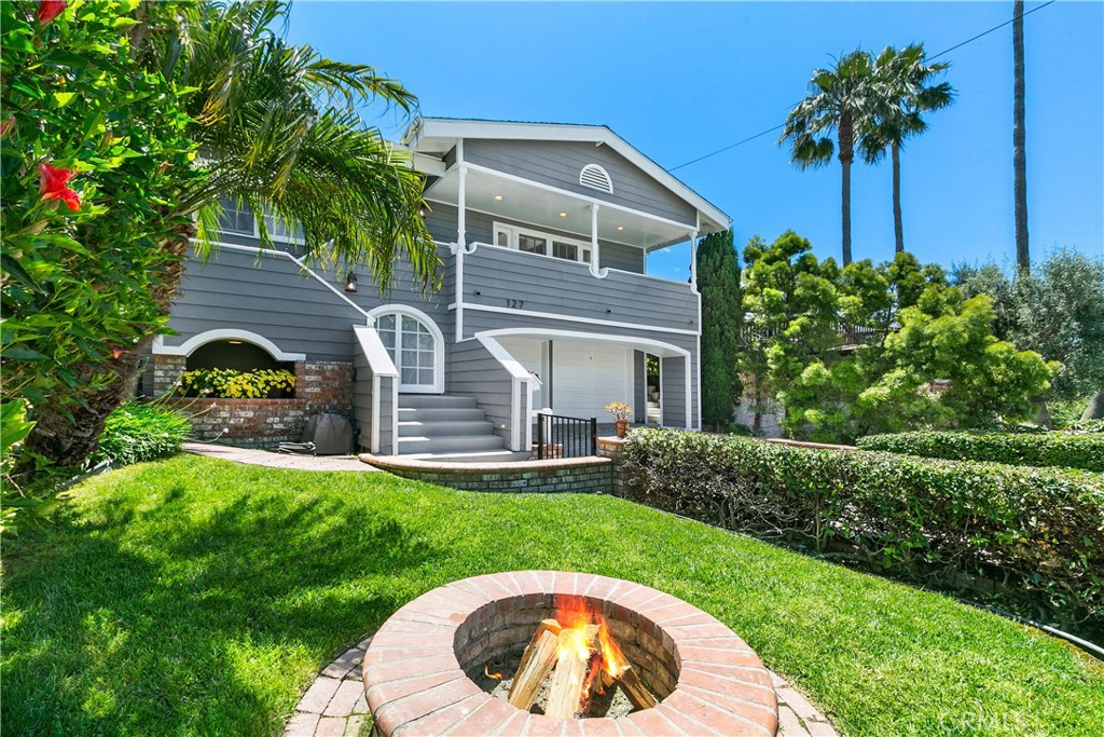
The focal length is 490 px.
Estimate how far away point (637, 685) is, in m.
2.262
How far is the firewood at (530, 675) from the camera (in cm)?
219.5
